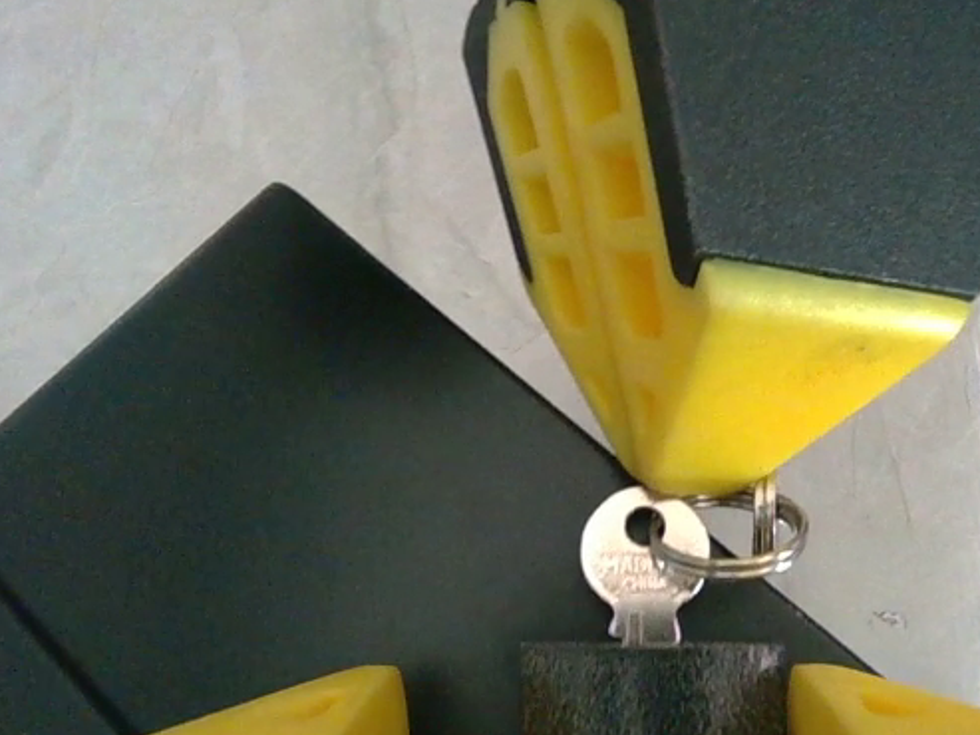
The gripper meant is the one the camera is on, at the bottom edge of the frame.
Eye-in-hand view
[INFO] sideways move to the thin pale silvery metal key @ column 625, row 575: 0.4 centimeters right
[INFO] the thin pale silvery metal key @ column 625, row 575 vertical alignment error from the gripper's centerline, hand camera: 0.8 centimeters up
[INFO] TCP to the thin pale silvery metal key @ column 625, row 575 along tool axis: 1.5 centimeters
